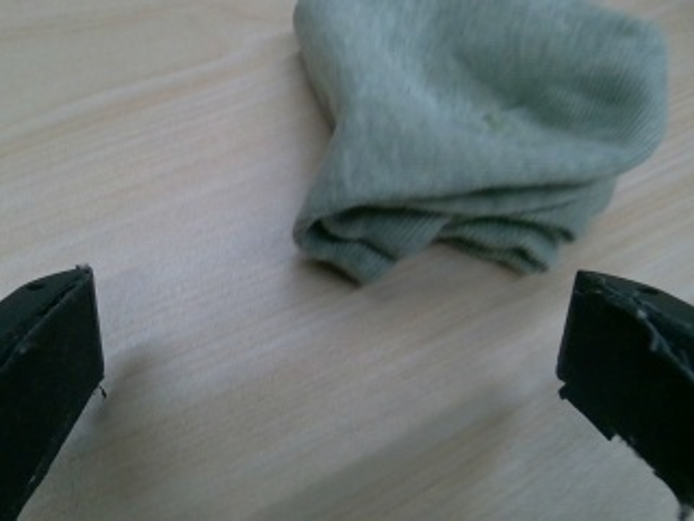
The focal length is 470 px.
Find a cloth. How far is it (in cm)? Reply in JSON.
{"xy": [491, 98], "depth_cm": 11.7}
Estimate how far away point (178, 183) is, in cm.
12.7
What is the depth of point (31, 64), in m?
0.144
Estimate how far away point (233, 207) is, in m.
0.125
